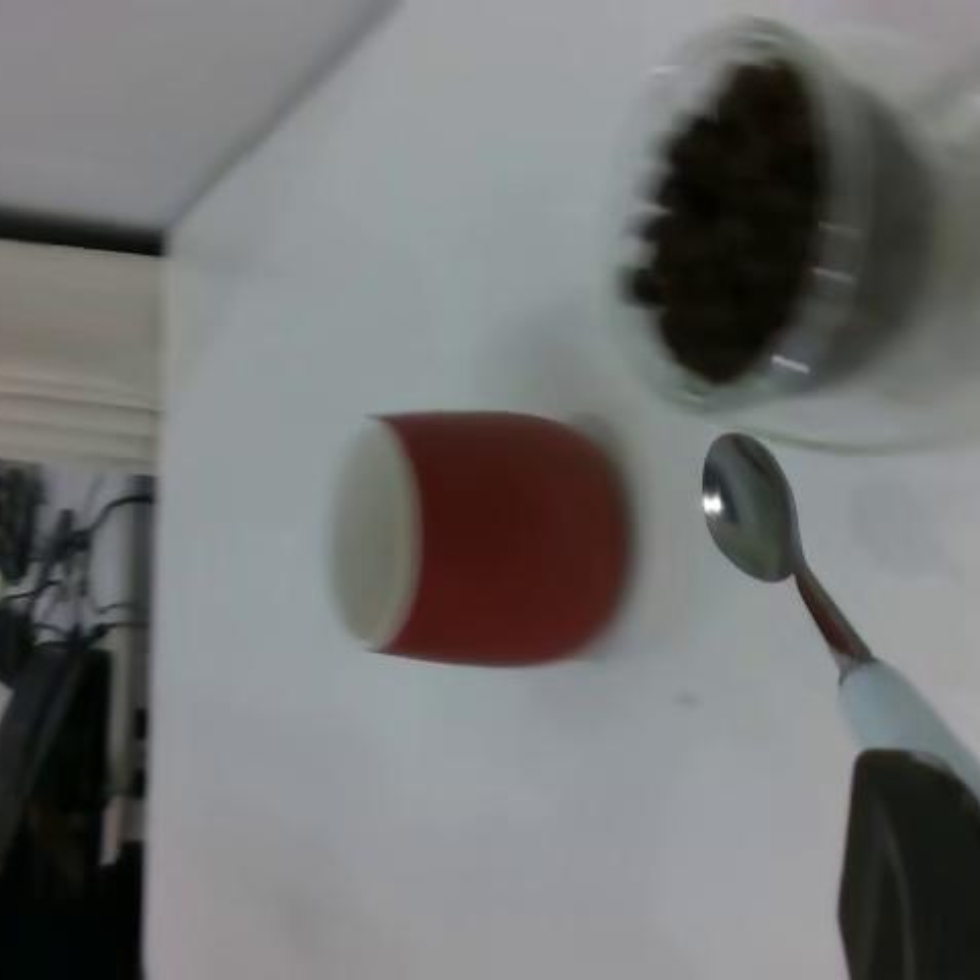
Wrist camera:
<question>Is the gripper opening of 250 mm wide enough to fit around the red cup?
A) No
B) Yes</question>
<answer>B) Yes</answer>
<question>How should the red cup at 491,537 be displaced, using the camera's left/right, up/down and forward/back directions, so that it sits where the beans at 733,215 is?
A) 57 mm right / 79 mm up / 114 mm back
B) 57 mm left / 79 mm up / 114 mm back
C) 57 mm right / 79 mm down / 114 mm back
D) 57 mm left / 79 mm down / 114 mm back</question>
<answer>A) 57 mm right / 79 mm up / 114 mm back</answer>
